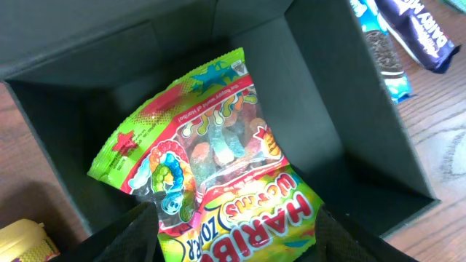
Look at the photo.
What planar move lines the claw up with the Oreo pack at (373, 22), no forward motion?
Right 11.5 centimeters, up 6.8 centimeters

Am I to the right of the Haribo bag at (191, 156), meaning I should slide left? Write 1 for yes and 0 for no.
1

what depth is the Oreo pack at (373, 22) at
19.4 centimeters

How much further along its pointing direction must the tool tip go to reach the level of the Haribo bag?
8.2 centimeters

